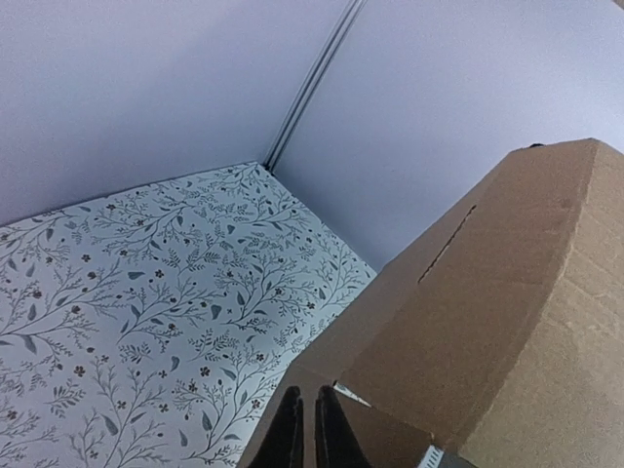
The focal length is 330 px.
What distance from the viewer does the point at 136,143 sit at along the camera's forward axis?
604 millimetres

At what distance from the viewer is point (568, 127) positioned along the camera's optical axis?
1.839ft

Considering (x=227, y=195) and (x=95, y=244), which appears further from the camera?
(x=227, y=195)

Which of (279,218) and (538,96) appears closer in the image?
(538,96)

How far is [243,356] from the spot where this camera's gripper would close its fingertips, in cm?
48.2

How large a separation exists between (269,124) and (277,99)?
86 mm

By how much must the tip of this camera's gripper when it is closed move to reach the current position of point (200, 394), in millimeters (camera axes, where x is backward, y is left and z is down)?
(-354, 165, 199)

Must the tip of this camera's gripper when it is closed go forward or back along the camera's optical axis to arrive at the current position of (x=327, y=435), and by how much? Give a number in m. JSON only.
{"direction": "back", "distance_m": 0.026}

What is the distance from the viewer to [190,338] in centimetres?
50.7

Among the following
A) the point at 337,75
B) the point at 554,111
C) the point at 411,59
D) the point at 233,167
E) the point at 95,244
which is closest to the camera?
the point at 95,244

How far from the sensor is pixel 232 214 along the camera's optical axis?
782mm

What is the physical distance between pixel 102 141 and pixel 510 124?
86.2cm

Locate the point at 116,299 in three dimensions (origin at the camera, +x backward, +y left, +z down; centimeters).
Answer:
(-48.5, 32.1, 11.8)

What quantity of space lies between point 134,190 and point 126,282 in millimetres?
252

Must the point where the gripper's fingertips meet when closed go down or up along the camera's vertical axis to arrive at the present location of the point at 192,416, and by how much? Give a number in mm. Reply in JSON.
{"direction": "down", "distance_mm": 222}

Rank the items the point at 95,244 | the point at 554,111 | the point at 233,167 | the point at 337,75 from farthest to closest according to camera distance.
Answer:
the point at 233,167 > the point at 337,75 > the point at 554,111 > the point at 95,244

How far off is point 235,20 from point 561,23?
2.338 feet

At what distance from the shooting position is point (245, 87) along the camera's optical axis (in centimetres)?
72.7

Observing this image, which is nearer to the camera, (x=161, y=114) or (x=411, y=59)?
(x=161, y=114)

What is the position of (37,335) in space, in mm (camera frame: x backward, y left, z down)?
(-367, 408, 161)

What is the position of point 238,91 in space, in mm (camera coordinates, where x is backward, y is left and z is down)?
(-721, 164, -322)

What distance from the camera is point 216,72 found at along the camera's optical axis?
0.632 metres

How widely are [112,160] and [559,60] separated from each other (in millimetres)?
983

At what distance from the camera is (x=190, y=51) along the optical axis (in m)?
0.539

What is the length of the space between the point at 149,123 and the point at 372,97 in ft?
1.817

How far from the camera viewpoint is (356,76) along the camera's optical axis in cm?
82.6

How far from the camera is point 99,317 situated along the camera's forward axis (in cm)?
44.7
